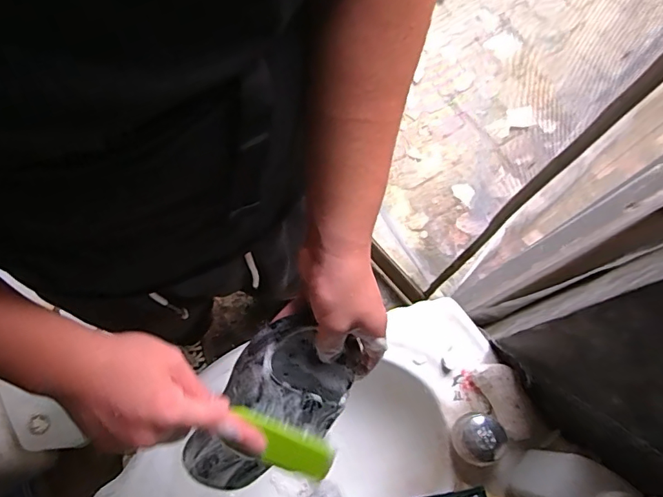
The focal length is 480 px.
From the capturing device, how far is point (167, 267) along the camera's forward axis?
424mm

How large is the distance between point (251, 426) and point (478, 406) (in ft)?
1.076

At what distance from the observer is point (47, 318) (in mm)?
343

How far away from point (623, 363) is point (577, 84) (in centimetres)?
149.0

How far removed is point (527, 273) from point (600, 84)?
121.1 cm

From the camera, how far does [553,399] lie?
58.1cm

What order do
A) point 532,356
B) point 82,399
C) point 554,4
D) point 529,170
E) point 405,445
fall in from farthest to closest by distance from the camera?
point 554,4, point 529,170, point 405,445, point 532,356, point 82,399

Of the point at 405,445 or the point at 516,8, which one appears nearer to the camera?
the point at 405,445

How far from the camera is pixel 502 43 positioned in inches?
69.27

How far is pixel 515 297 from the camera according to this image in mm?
797

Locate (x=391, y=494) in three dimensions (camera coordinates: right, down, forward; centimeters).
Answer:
(7.8, 33.1, 64.5)

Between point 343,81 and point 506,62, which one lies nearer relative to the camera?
point 343,81

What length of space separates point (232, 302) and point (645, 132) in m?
1.021

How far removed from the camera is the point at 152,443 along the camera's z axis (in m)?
0.364

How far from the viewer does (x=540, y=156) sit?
162.8 cm

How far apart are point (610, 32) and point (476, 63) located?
477 millimetres

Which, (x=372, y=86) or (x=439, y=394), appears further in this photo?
(x=439, y=394)

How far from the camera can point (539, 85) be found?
169.8 cm

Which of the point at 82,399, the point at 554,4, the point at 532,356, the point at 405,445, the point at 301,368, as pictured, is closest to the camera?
the point at 82,399

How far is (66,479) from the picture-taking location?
1132mm

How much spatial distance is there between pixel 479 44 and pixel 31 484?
1877mm

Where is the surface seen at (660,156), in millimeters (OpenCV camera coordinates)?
(316, -89, 511)

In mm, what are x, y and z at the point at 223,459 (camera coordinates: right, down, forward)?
(-129, 252, 548)
